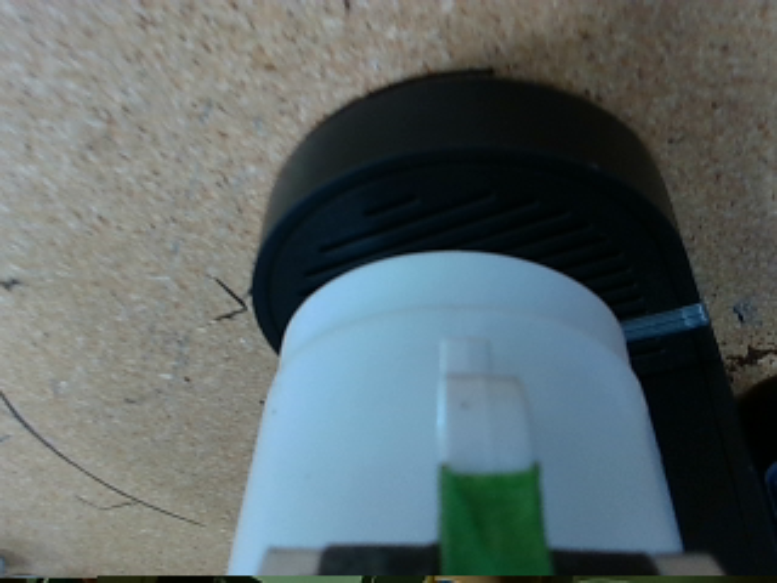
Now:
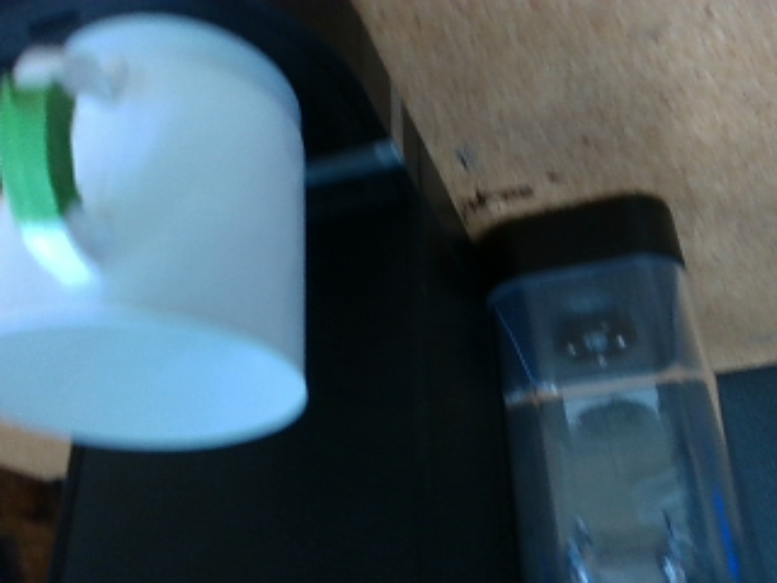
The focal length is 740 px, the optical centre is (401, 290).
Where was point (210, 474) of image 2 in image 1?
out of view
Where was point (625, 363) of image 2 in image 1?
out of view
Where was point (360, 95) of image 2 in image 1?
[679, 259]
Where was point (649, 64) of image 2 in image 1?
out of view
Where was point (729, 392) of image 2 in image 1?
out of view
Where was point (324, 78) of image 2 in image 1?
[645, 245]
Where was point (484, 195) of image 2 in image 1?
[757, 351]
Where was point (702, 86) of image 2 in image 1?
out of view
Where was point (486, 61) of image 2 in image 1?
out of view
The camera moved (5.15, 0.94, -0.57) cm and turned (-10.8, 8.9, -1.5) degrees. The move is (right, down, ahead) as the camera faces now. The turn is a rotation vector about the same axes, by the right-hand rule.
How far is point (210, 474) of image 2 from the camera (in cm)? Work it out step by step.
In image 1: out of view, so can't triangulate
Depth: about 21.0 cm
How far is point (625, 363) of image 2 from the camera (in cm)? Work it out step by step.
In image 1: out of view, so can't triangulate
Depth: about 26.9 cm
